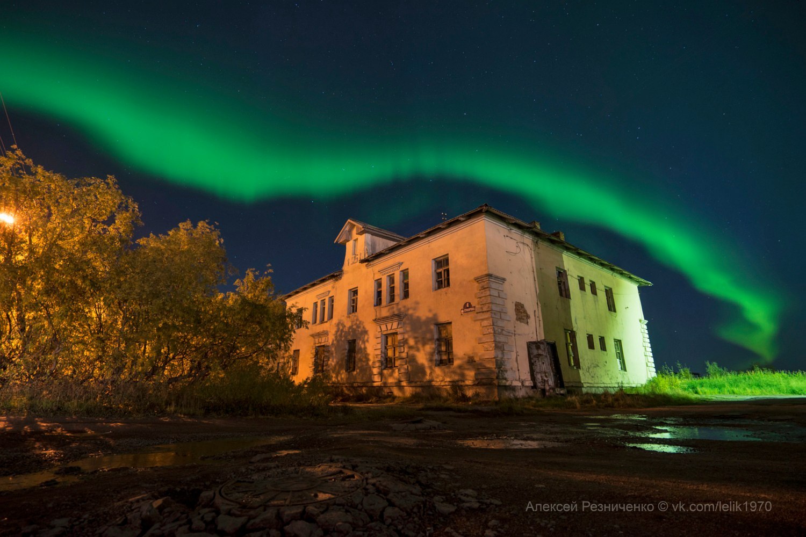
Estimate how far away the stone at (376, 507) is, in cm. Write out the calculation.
Opposite edges: (363, 497), (382, 511)
Physical size ≈ 14.0 cm
Apparent size = sqrt((382 - 363)^2 + (511 - 497)^2) = 24 px
Focal length ≈ 360 px
Distance from the camera = focal length * physical size / apparent size = 360 * 14.0 / 24 = 210.0 cm
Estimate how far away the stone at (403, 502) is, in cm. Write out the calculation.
Opposite edges: (387, 496), (423, 501)
Physical size ≈ 22.6 cm
Apparent size = sqrt((423 - 387)^2 + (501 - 496)^2) = 36 px
Distance from the camera = focal length * physical size / apparent size = 360 * 22.6 / 36 = 226.0 cm
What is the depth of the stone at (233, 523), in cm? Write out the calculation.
Opposite edges: (215, 520), (246, 523)
Physical size ≈ 16.0 cm
Apparent size = sqrt((246 - 215)^2 + (523 - 520)^2) = 31 px
Distance from the camera = focal length * physical size / apparent size = 360 * 16.0 / 31 = 185.8 cm
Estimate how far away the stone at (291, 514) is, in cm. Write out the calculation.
Opposite edges: (279, 516), (304, 508)
Physical size ≈ 13.6 cm
Apparent size = sqrt((304 - 279)^2 + (516 - 508)^2) = 26 px
Distance from the camera = focal length * physical size / apparent size = 360 * 13.6 / 26 = 188.3 cm
